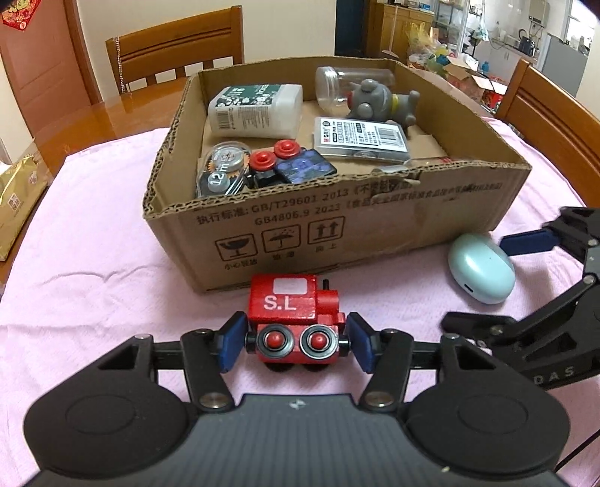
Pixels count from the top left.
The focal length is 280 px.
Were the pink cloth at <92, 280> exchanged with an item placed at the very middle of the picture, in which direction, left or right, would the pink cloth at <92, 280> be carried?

right

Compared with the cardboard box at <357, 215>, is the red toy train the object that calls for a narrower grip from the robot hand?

yes

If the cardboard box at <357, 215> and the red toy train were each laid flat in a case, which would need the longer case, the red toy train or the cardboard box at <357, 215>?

the cardboard box

